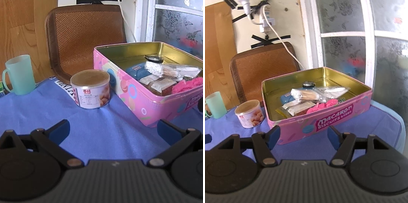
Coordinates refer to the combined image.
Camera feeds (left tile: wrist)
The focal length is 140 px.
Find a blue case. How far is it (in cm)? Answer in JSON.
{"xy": [137, 72], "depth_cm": 36.3}
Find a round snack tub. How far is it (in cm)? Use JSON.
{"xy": [91, 88], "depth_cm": 26.8}
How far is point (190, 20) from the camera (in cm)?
50.8
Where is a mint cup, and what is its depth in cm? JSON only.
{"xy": [19, 75], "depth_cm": 31.7}
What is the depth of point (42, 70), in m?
0.45
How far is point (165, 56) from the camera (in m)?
0.56
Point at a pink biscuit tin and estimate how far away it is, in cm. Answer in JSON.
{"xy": [151, 107], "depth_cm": 23.0}
